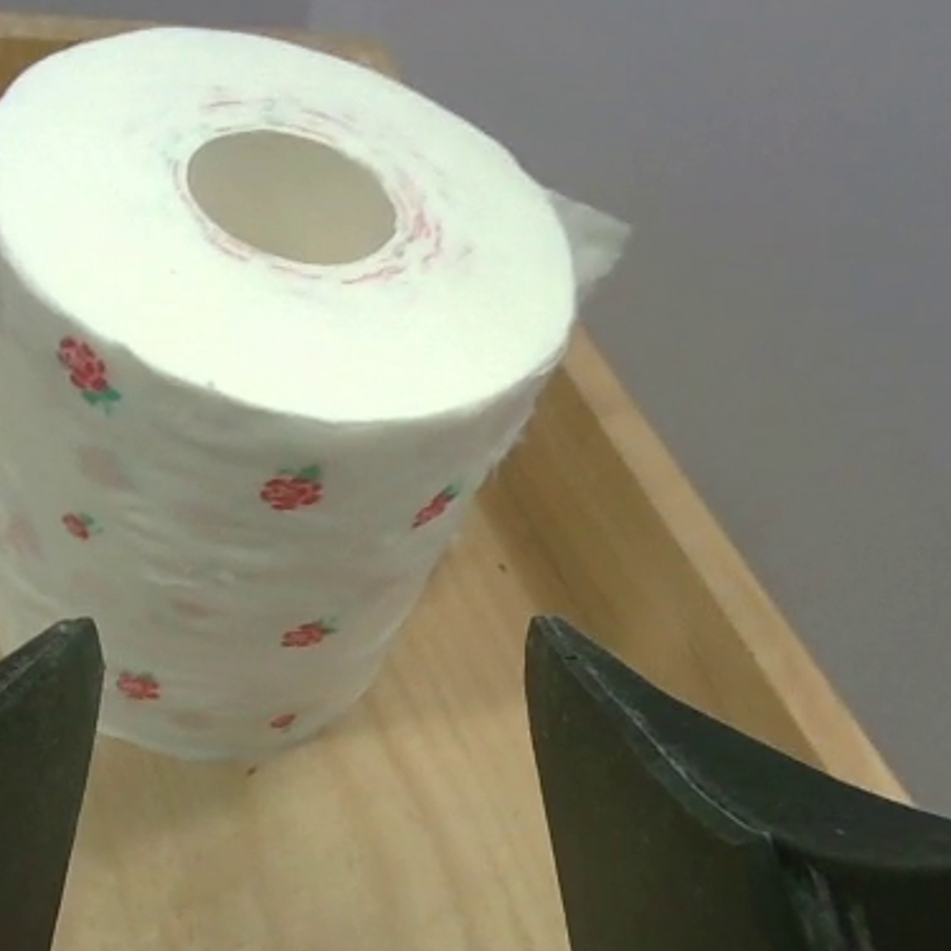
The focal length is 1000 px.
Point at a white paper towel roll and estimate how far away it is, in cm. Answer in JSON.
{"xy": [277, 290], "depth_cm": 15.7}
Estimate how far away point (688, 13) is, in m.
0.359
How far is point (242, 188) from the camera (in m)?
0.179
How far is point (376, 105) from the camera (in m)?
0.198
